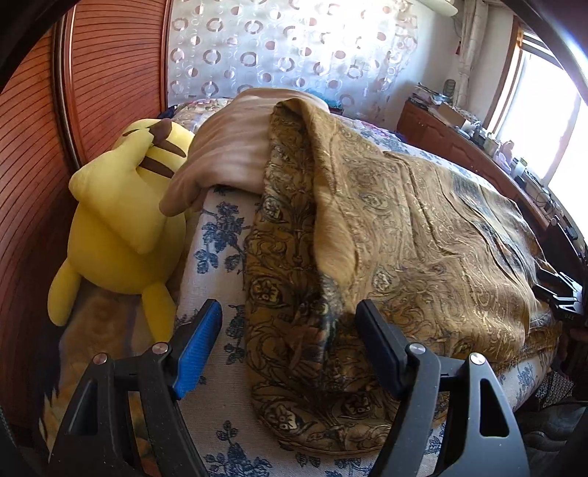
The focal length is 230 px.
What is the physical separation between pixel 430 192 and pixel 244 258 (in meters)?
0.237

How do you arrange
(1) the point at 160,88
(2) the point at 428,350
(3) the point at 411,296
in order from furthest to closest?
(1) the point at 160,88 > (3) the point at 411,296 > (2) the point at 428,350

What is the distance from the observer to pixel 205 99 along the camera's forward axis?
1030mm

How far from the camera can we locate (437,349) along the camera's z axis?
96 millimetres

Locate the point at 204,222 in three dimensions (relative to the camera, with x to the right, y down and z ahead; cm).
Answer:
(-6.1, -1.8, 15.8)

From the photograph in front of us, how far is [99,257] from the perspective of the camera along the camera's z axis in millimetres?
231

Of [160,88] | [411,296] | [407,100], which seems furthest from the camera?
[407,100]

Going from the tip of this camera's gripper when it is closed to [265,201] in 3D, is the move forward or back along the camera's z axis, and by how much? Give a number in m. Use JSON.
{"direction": "forward", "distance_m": 0.035}

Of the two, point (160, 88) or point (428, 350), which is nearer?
point (428, 350)

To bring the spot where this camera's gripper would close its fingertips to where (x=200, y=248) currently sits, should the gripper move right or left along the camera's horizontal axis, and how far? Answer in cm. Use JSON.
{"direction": "left", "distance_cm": 5.7}

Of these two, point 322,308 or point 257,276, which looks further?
point 257,276

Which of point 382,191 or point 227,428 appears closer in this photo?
point 227,428

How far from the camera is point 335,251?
11.8 cm

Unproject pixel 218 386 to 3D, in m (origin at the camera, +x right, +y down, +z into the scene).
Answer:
(-0.034, 0.069, 0.094)

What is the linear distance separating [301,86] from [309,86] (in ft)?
0.238

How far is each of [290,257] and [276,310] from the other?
0.039 m

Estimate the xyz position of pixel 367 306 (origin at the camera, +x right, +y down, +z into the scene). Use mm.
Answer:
(36, 27, 98)

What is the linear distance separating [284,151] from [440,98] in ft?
7.202

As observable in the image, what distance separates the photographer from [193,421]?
0.078m

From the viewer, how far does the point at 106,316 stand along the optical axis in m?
0.280

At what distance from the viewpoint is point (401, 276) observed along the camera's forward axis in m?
0.137

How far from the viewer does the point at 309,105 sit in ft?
0.743

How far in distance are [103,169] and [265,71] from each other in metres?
1.866

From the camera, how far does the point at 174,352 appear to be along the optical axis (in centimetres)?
7.0

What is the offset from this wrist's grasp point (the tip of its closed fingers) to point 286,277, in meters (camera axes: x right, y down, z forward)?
(-0.001, -0.017, 0.004)

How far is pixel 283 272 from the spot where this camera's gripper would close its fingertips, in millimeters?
21

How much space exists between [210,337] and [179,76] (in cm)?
218.7
